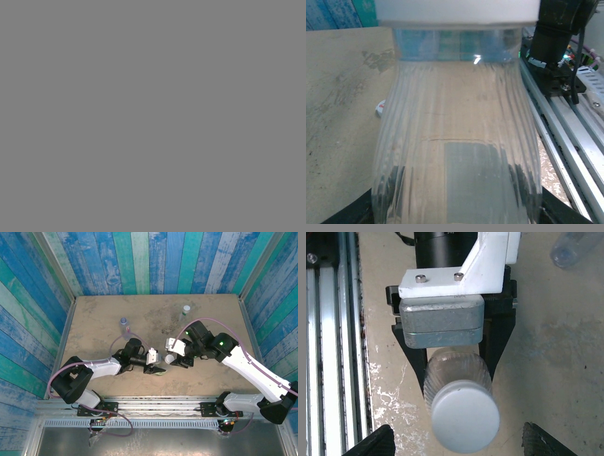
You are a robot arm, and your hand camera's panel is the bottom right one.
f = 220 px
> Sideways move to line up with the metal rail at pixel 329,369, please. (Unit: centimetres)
Something like 19.2 centimetres to the left.
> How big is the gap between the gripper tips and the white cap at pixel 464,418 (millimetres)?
The fingertips are 21 millimetres from the white cap at pixel 464,418.
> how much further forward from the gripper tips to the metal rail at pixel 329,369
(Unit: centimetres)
Approx. 20.4 centimetres.
